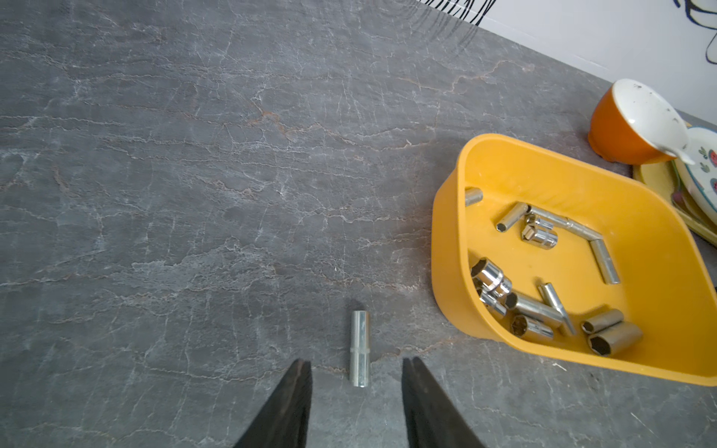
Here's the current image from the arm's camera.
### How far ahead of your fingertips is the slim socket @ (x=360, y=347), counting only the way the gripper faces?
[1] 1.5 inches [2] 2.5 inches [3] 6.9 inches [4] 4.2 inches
2

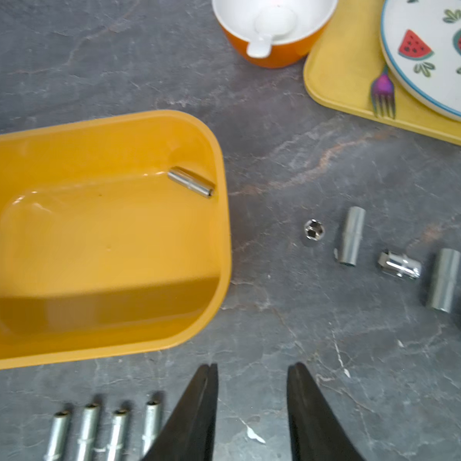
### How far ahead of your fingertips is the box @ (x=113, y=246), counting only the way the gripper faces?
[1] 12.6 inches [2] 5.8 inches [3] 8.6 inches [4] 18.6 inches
2

